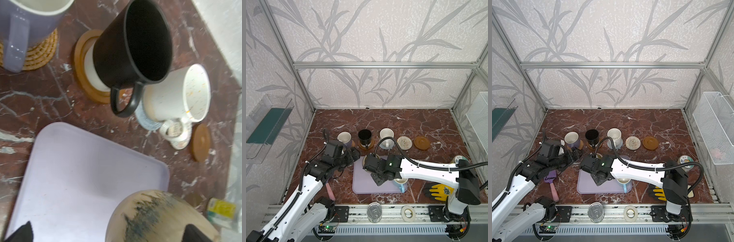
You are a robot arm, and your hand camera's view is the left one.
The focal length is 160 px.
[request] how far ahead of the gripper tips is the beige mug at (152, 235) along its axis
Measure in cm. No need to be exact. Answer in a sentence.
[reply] The fingertips would draw even with the beige mug at (152, 235) after a forward move of 2 cm.
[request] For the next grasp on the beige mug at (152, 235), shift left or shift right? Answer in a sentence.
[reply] To line up with the beige mug at (152, 235), the gripper must shift right.
